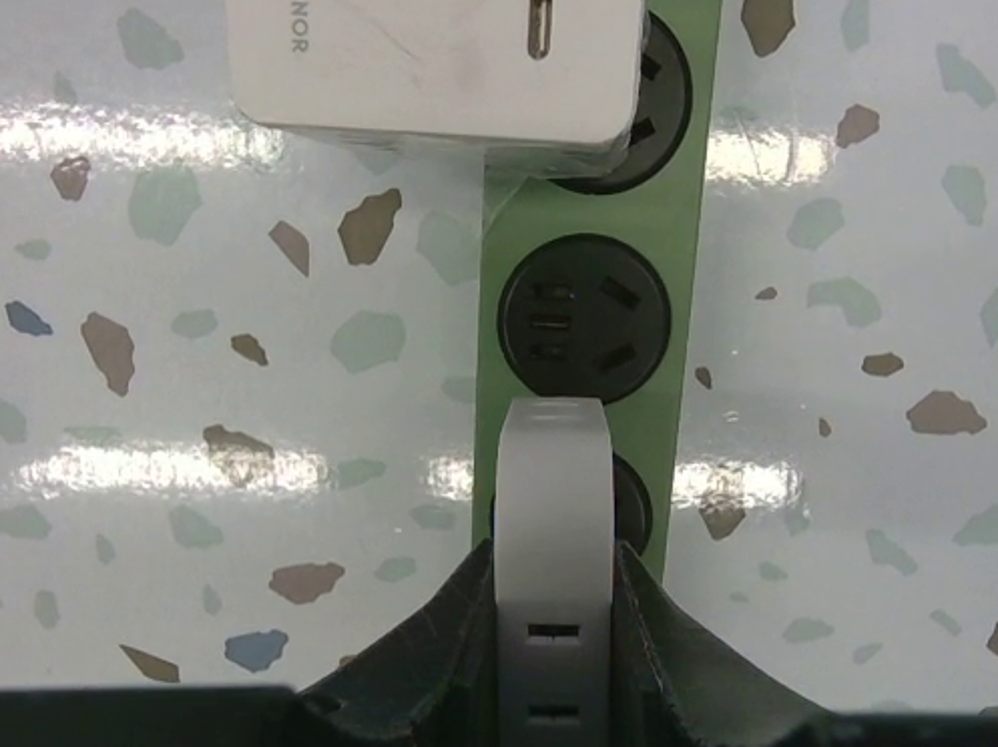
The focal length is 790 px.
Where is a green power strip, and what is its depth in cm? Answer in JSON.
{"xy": [655, 215], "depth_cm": 16.3}
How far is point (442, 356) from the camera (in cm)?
20.0
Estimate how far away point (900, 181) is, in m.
0.189
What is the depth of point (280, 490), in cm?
20.9
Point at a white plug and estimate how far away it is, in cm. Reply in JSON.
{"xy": [499, 59], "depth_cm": 10.3}
